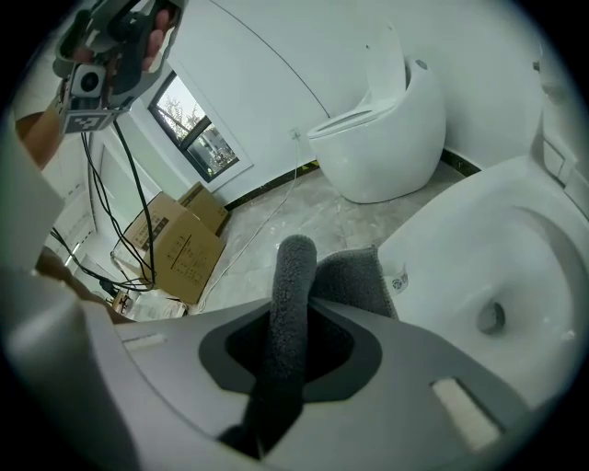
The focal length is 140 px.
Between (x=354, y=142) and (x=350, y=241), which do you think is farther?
(x=350, y=241)

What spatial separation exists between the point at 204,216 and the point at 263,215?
0.632 meters

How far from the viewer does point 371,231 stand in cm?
58.6

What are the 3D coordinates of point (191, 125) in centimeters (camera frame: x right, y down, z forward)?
(-128.5, -130.9, 122.7)

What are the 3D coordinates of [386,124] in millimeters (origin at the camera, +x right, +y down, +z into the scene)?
(315, -375, 366)

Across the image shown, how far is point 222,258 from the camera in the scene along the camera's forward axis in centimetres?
103.9

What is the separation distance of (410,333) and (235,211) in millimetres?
1791

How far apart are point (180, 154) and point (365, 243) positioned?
2.221 meters

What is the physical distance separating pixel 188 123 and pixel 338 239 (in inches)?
84.39

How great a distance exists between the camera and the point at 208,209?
1.288 metres

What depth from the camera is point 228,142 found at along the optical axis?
3.750 feet

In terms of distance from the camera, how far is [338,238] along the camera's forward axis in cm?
65.0

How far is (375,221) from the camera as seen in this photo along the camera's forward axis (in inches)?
23.95

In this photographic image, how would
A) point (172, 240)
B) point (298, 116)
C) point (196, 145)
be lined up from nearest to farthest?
point (172, 240) → point (298, 116) → point (196, 145)

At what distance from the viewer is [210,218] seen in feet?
4.248

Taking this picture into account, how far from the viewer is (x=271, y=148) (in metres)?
1.200

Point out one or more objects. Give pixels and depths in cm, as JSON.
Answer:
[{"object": "grey cloth", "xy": [293, 303], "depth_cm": 8.5}]
